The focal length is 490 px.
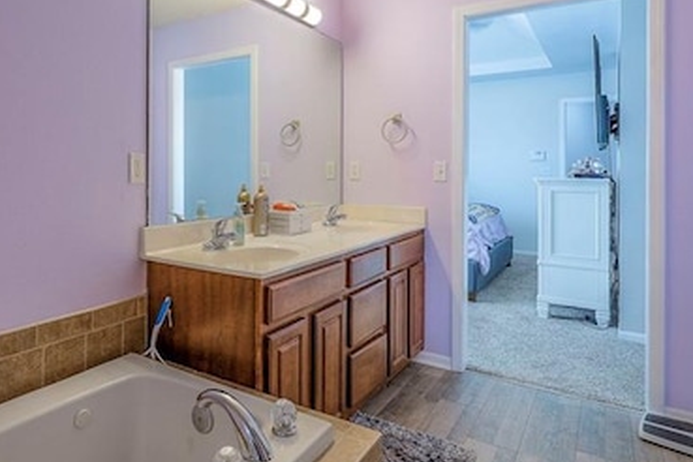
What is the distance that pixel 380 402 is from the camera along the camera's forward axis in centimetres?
254

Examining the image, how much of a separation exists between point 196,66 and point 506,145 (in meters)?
5.59

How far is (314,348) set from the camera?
1.95 meters

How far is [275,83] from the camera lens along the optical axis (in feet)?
8.11

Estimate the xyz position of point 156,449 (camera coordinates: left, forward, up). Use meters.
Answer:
(0.58, 1.47, -0.65)

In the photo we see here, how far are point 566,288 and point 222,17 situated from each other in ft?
10.6

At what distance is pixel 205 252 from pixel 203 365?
0.41m

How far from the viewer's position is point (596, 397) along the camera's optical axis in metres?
2.78

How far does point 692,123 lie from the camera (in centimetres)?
243

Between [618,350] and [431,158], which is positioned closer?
[431,158]

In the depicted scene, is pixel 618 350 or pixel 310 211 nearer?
pixel 310 211

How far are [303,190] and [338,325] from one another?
92cm

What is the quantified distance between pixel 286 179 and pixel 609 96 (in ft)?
13.4

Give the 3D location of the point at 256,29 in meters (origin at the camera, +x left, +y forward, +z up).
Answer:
(0.45, 2.29, 1.01)

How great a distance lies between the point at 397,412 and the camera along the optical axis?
246 centimetres

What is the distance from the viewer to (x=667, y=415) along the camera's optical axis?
2.61 meters

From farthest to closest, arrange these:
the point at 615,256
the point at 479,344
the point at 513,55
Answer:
1. the point at 513,55
2. the point at 615,256
3. the point at 479,344

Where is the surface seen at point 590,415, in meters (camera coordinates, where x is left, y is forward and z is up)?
(-1.05, 2.59, -0.80)

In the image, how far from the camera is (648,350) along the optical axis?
2.63 meters

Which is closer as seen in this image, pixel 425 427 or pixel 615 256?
pixel 425 427

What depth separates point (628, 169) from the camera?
3489 millimetres

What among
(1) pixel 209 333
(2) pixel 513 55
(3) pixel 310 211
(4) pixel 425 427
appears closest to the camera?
(1) pixel 209 333

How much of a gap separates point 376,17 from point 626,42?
1.62m
